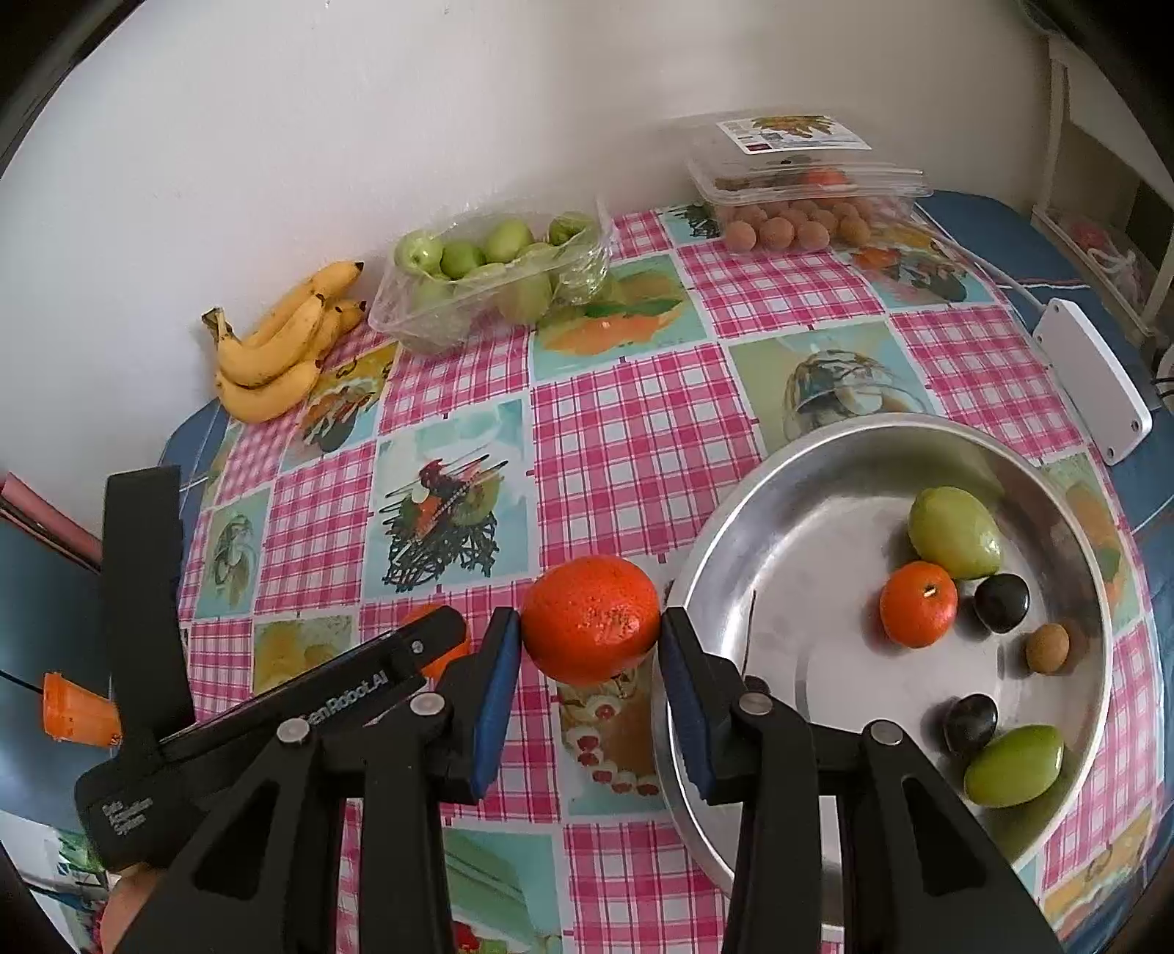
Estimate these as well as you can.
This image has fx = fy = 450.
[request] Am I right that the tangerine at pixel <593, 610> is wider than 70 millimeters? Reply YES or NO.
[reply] NO
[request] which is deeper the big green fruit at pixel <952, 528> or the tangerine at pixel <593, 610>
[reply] Looks like the big green fruit.
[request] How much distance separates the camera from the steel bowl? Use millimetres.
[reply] 187 millimeters from the camera.
